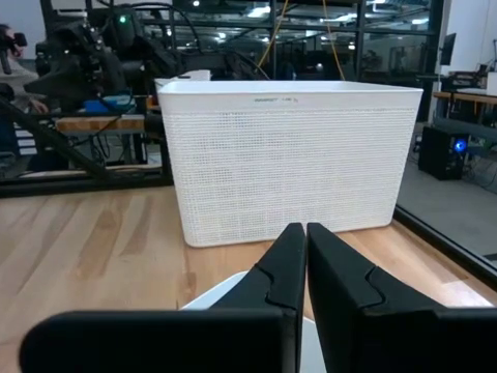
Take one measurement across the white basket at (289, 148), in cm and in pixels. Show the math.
Physical size ~ 33.3 cm
Edges: (172, 163), (404, 163)
Size in pixels = 404 - 172 = 232 px
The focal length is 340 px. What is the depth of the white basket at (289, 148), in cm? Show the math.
Depth = focal length * physical size / size in pixels = 340 * 33.3 / 232 = 48.8 cm
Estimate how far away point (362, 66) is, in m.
4.795
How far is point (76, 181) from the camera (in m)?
0.701
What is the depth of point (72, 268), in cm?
43.3
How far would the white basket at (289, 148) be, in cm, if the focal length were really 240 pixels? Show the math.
Depth = focal length * physical size / size in pixels = 240 * 33.3 / 232 = 34.4 cm
